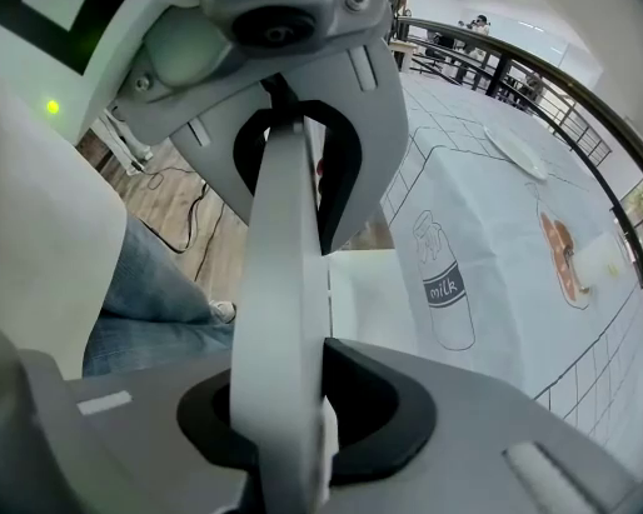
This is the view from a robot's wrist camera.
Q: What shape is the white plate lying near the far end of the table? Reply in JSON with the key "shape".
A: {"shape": "round"}
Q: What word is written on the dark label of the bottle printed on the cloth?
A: The label has the word "milk" on it.
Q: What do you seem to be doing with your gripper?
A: Holding a flat, pale object
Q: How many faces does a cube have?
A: A cube has six faces.
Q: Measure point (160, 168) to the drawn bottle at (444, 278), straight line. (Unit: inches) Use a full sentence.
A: The distance from point (160, 168) to the drawn bottle at (444, 278) is 84.9 inches.
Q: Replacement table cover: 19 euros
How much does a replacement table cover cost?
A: 19 euros
